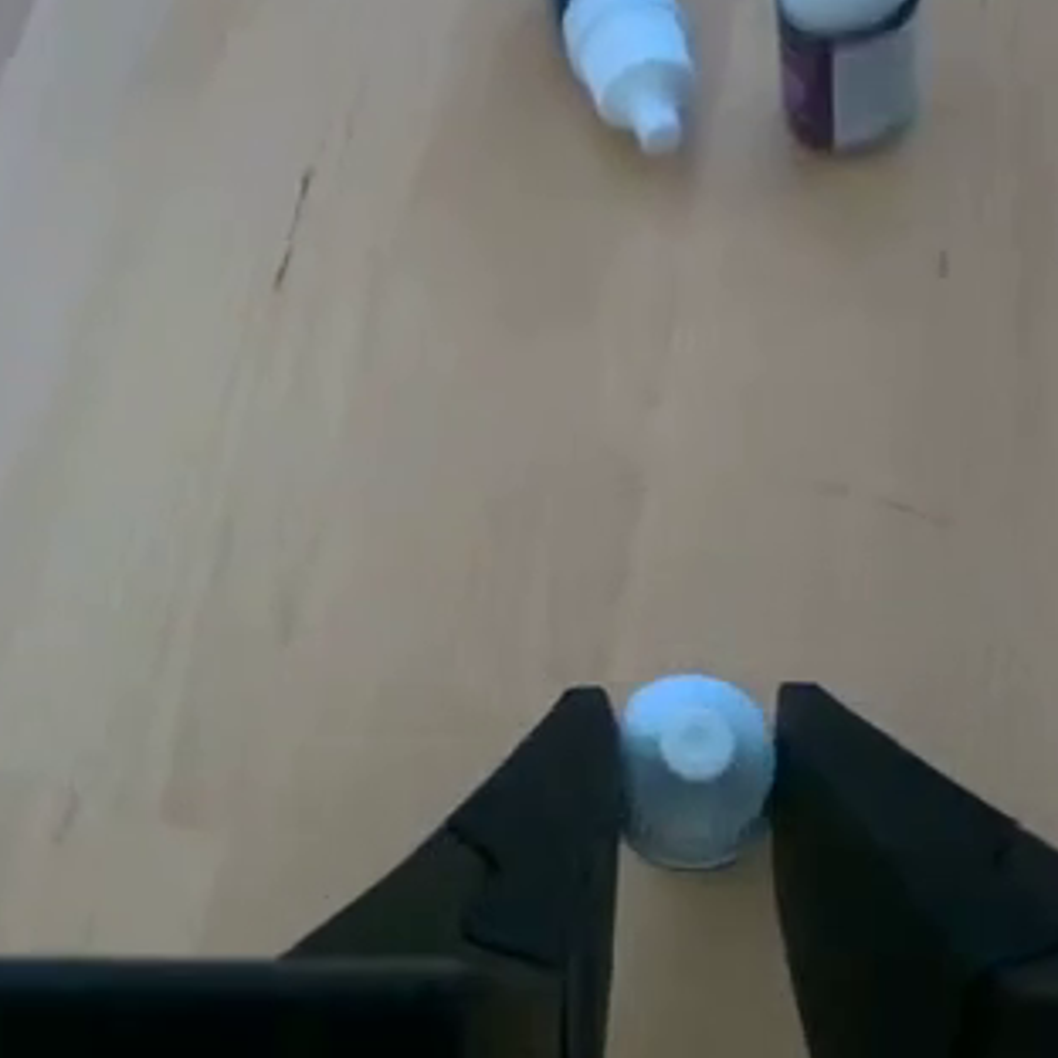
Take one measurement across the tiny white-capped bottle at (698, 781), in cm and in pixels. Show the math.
True span ≈ 1.7 cm
Endpoints: (698, 676), (698, 869)
Span in pixels = 869 - 676 = 193 px
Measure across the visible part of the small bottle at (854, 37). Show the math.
True span ≈ 1.8 cm
Endpoints: (781, 37), (917, 37)
Span in pixels = 917 - 781 = 136 px
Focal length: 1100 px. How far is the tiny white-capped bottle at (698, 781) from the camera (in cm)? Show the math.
Distance = focal length · true span / span in pixels = 1100 · 1.7 / 193 = 9.7 cm
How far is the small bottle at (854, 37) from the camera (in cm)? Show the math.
Distance = focal length · true span / span in pixels = 1100 · 1.8 / 136 = 14.6 cm
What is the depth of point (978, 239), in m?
0.152
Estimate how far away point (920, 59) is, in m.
0.164
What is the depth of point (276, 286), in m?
0.179
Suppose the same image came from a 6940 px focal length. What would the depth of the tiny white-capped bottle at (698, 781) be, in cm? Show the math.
Distance = focal length · true span / span in pixels = 6940 · 1.7 / 193 = 61.1 cm
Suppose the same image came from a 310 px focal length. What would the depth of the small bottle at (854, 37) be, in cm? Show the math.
Distance = focal length · true span / span in pixels = 310 · 1.8 / 136 = 4.1 cm
